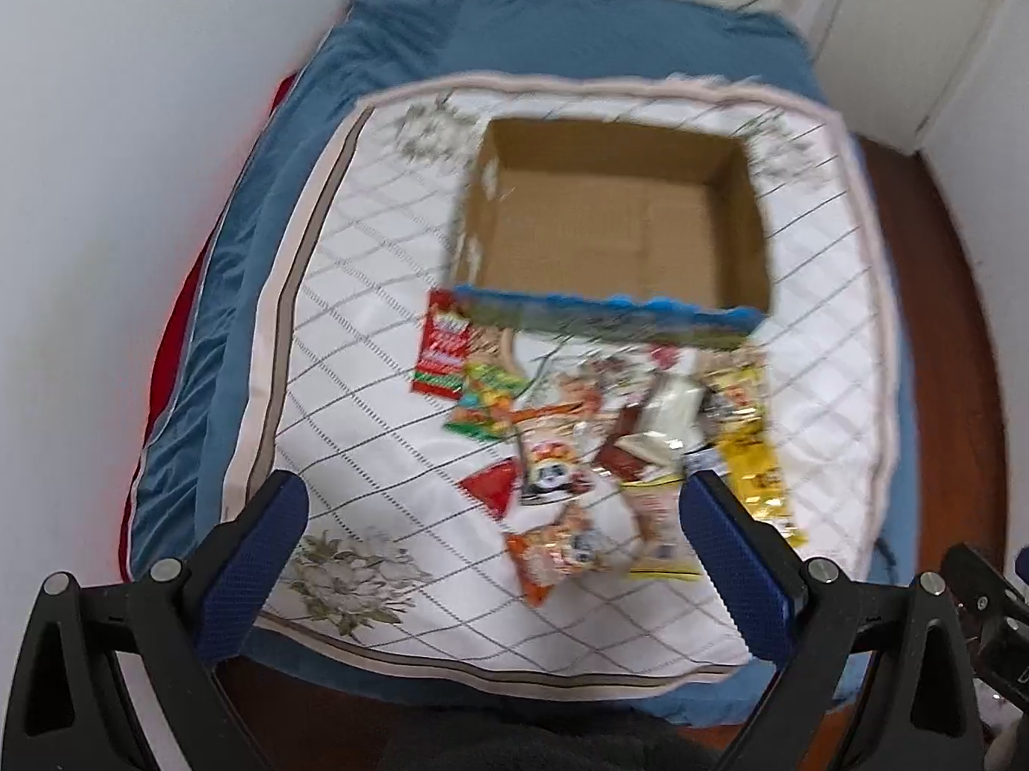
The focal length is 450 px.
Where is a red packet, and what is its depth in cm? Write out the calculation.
Pixel: (441, 352)
Edges: (420, 339), (469, 350)
Size in pixels = √((469 − 420)² + (350 − 339)²) = 50 px
Real size ≈ 5.9 cm
Distance = focal length × real size ÷ size in pixels = 450 × 5.9 ÷ 50 = 53.1 cm
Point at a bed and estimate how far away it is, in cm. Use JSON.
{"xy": [532, 30], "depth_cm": 110.6}
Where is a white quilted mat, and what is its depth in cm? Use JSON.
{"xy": [355, 371], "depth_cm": 50.9}
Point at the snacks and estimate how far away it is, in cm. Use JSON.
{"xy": [551, 457], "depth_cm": 48.1}
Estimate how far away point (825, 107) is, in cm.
93.5
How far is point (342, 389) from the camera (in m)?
0.50
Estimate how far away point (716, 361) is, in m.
0.50
